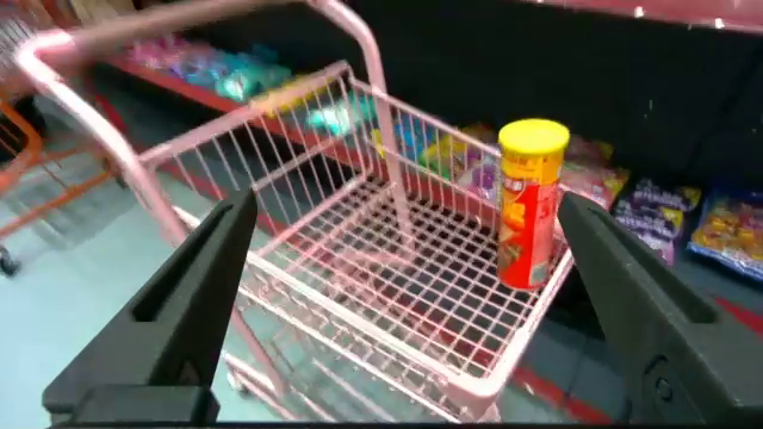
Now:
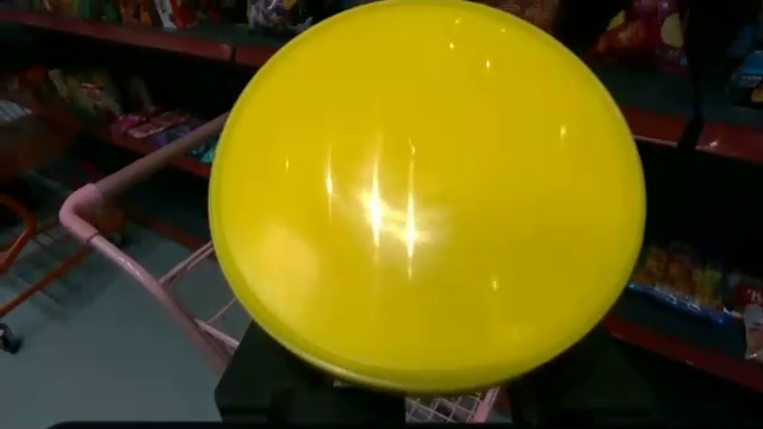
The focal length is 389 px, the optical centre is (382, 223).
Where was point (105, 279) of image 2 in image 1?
[112, 213]
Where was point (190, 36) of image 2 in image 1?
out of view
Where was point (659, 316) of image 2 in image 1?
[724, 284]
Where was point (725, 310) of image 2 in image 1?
out of view
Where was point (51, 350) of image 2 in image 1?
[48, 278]
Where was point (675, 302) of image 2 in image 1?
[745, 268]
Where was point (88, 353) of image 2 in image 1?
[84, 284]
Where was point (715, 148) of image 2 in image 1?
out of view
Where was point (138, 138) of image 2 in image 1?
[153, 65]
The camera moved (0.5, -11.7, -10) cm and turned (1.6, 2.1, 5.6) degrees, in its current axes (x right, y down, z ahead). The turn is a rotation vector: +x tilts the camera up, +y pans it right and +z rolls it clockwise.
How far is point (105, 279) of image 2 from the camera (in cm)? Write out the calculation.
Same point in image 1: (112, 213)
Lens distortion: small
Without the rotation = (112, 213) rotated by (-1.6, -2.1, -5.6) degrees = (91, 252)
Disparity in y = 252 - 279 = -27 px
Pixels from centre = 252 - 223 = 29 px
Depth = (focal length × move down - pixels from centre × move ahead) / disparity = (389 × (-11.7) - 29 × (-10)) / (-27) = (-4551.3 - (-290)) / (-27) = -4261.3 / (-27) = 157.8 cm
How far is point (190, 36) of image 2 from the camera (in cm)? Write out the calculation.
Same point in image 1: out of view, so can't triangulate
Estimated depth ≈ 96.1 cm
